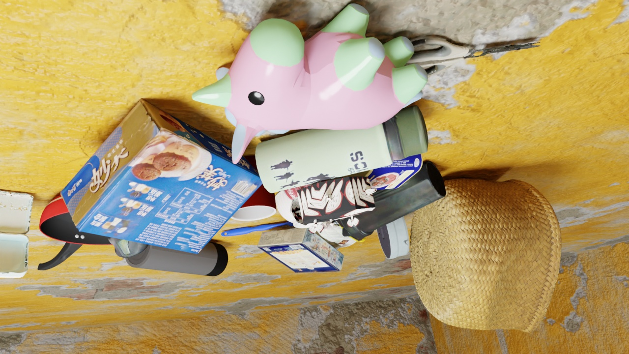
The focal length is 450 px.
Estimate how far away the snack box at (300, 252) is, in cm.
103.5
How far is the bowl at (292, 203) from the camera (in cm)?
87.7
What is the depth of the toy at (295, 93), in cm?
46.0
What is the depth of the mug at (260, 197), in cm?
72.2
